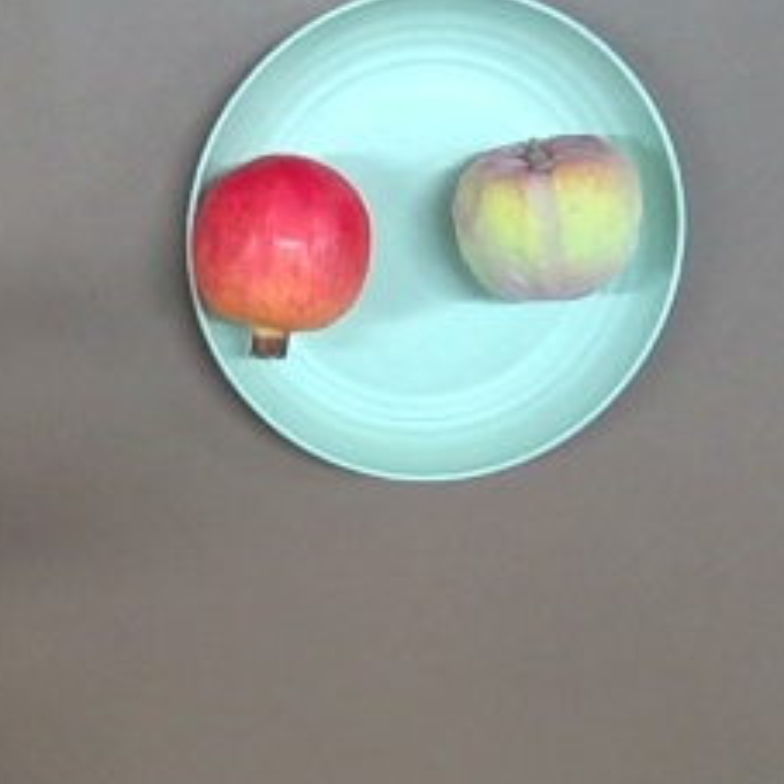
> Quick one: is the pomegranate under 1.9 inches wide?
nope
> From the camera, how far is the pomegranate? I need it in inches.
21.7 inches
